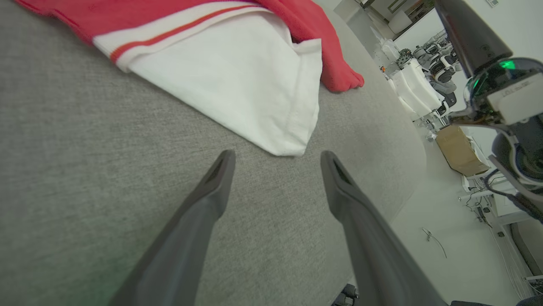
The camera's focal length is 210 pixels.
How far off is the white sleeve at x=238, y=80 from whoever took this picture (centimetres)? Leave out the unit.
Answer:
14.3
the spot at x=46, y=209 or the spot at x=219, y=80 nearer to camera
Answer:
spot at x=46, y=209
please estimate depth for the spot at x=349, y=157
Report lengths in centimetres. Leave out the unit.
Answer:
22.0
The spot at x=298, y=76: more than 30 cm from the lens or not?
Answer:
no
How much distance lies between the white sleeve at x=238, y=80 and the spot at x=298, y=76, point to point (centimetres)? Leave out the unit.
Answer:
4.9
checking depth order, the spot at x=250, y=257 or the spot at x=341, y=151 nearer the camera?
Answer:
spot at x=250, y=257
